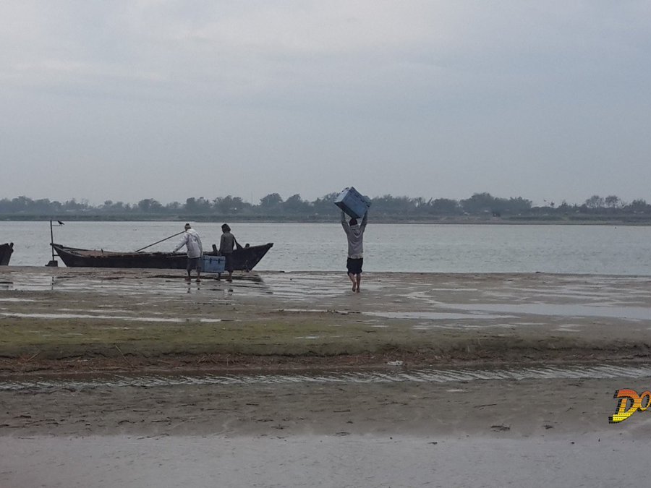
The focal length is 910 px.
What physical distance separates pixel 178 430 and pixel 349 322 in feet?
23.8

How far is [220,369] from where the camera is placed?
11.4 m

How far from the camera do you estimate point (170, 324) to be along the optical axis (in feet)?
48.0

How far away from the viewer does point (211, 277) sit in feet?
96.8

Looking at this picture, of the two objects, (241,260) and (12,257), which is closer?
(241,260)

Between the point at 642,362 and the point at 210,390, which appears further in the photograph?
the point at 642,362

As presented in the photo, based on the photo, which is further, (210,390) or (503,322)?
(503,322)

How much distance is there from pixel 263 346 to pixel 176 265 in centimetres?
2505

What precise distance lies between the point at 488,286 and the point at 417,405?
1715 centimetres

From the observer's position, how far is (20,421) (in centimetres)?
842

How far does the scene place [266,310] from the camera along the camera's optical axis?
1757cm

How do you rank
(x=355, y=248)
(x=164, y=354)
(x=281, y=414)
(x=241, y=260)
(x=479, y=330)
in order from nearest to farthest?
(x=281, y=414)
(x=164, y=354)
(x=479, y=330)
(x=355, y=248)
(x=241, y=260)

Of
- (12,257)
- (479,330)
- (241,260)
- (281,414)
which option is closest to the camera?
(281,414)

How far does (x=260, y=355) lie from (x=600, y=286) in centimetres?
1764

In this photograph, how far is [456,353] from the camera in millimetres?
12415

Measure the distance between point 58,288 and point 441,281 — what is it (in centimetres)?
1162

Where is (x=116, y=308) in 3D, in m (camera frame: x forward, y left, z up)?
(17.93, 4.15, -1.28)

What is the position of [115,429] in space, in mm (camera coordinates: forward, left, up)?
(8142, 1898, -1673)

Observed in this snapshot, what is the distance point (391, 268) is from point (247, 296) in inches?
1331

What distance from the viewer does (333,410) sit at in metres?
8.93

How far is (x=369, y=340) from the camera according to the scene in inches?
504

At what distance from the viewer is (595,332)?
14.3 m

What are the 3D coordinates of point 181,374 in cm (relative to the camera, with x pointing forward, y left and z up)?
(1111, 178, -160)
